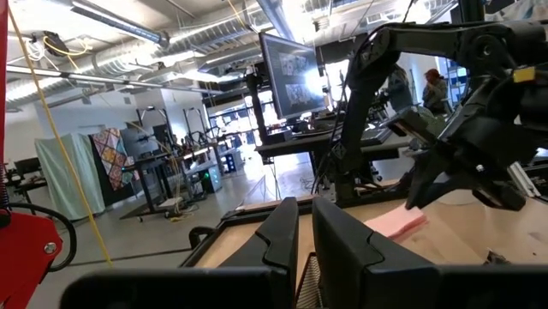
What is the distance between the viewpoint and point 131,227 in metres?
4.16

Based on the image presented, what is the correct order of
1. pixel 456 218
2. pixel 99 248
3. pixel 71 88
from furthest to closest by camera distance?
pixel 71 88
pixel 99 248
pixel 456 218

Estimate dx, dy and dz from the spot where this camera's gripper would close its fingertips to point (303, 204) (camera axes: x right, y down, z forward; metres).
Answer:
(0.069, 0.117, 0.692)

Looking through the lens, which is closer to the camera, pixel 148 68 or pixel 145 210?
pixel 145 210

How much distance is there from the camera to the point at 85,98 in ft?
17.20

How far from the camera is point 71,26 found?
12.255ft

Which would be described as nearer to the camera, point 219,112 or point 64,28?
point 64,28

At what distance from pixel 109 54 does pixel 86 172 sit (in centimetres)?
221.2

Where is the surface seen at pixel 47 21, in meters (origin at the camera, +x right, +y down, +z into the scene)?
(-2.925, -1.730, 3.513)

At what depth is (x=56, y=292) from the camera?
8.572 ft

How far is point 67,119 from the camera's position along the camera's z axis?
511.2cm

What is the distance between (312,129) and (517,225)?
100.8cm

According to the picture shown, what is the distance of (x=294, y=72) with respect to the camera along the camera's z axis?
150.9 cm

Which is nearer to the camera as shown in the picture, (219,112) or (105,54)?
(105,54)

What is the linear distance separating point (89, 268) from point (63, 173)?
108.17 inches

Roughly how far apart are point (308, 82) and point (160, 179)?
3.74m

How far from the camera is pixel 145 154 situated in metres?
4.38

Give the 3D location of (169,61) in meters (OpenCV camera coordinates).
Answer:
(-1.973, -1.766, 5.086)

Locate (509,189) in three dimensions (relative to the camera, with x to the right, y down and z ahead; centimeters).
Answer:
(28.0, 3.8, 32.9)

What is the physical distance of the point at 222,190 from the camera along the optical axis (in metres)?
5.06

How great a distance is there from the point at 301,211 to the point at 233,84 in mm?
5253

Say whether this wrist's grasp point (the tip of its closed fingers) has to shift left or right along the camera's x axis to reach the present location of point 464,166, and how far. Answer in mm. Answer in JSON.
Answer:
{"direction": "right", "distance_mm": 219}

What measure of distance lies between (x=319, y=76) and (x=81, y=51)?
163.31 inches

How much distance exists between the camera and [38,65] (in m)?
4.16

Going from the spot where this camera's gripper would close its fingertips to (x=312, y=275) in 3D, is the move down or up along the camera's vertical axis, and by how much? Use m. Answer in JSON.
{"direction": "down", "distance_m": 0.175}

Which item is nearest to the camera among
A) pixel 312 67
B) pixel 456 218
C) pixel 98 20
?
pixel 456 218

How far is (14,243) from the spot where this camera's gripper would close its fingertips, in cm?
17.2
